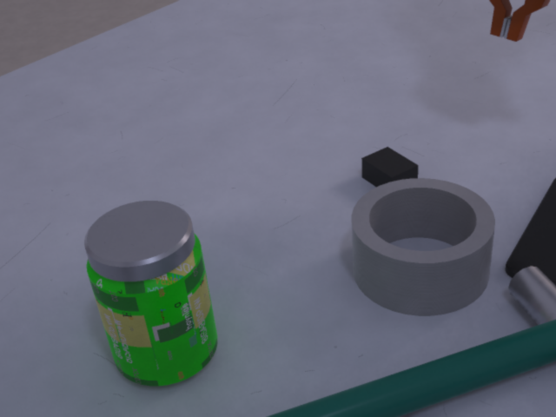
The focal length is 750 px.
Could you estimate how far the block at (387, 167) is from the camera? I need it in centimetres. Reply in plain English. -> It's roughly 64 cm from the lens.
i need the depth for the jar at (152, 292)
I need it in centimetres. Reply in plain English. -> The jar at (152, 292) sits about 43 cm away.
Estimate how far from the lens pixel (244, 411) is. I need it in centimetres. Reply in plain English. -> Estimated at 46 cm.
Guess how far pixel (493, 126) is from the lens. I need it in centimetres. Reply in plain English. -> Pixel (493, 126) sits about 72 cm away.
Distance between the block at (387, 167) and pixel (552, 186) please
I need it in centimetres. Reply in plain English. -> roughly 14 cm
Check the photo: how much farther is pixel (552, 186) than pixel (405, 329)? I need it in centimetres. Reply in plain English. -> My estimate is 11 cm.
